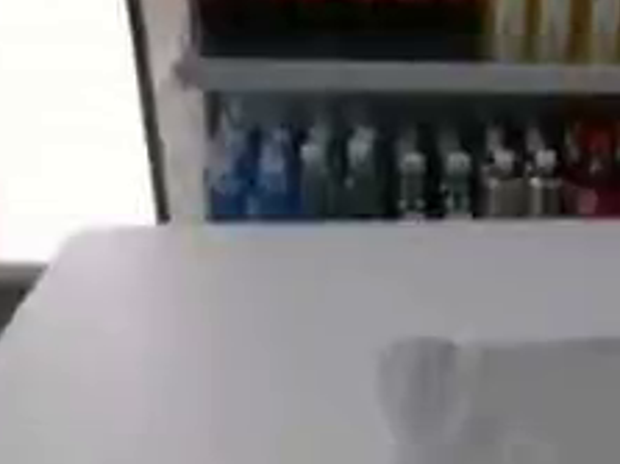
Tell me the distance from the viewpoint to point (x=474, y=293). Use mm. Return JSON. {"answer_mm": 575}
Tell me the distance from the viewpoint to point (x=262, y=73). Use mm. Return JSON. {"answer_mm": 1394}
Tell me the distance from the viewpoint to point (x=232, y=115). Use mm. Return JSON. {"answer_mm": 1667}
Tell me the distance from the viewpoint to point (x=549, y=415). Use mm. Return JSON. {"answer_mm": 447}
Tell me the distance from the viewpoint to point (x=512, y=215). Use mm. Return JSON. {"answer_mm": 1457}
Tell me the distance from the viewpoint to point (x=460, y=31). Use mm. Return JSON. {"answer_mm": 1411}
